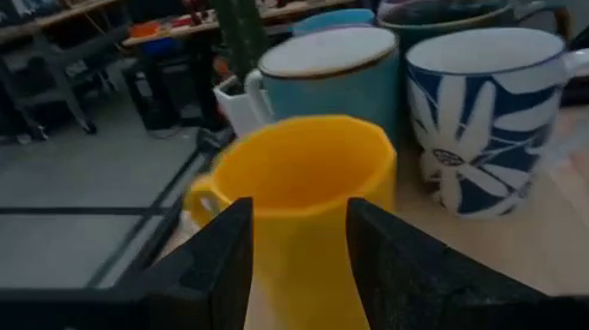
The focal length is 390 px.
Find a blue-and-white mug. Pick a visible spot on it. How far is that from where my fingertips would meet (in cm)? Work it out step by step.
Where the fingertips would meet: at (306, 219), depth ≈ 11.0 cm
Blue-and-white mug: at (491, 75), depth ≈ 19.7 cm
Ahead = object depth - fingertip depth = 19.7 - 11.0 = 8.7 cm
Right of the fingertips ≈ 10.2 cm
Down from the fingertips ≈ -5.8 cm
Distance = sqrt(ahead^2 + right^2 + down^2) = sqrt(8.7^2 + 10.2^2 + (-5.8)^2) = 14.6 cm
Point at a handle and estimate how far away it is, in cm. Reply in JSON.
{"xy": [584, 58], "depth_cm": 21.1}
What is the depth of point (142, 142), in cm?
314.7
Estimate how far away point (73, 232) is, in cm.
221.3
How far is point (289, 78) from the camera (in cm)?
23.6
